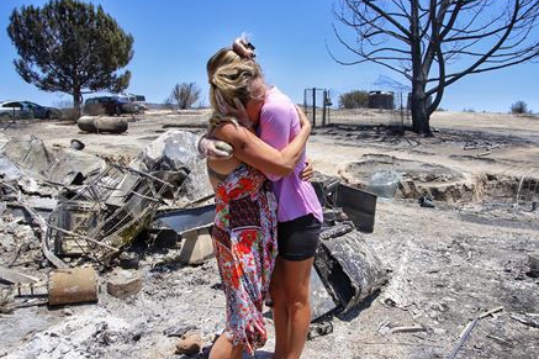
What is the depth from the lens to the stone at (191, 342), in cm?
280.7
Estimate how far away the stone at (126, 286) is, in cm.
370.1
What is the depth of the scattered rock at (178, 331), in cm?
311.4
